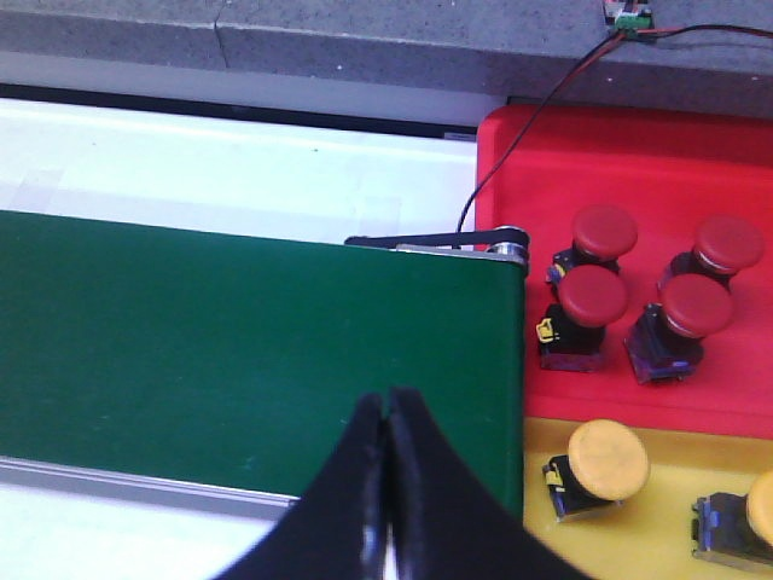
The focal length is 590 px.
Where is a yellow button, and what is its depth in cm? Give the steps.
Location: (608, 456)
Edge pixels: (578, 481), (636, 437)
Apparent size = sqrt((636 - 578)^2 + (481 - 437)^2) = 73 px
Real size ≈ 3.6 cm
Depth = focal length * real size / apparent size = 590 * 3.6 / 73 = 29.1 cm
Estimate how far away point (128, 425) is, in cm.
30.5
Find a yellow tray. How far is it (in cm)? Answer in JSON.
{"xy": [640, 540], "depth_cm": 33.7}
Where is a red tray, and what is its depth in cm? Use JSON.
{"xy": [674, 168], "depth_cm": 47.6}
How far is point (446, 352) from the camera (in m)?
0.324
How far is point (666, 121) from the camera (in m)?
0.458
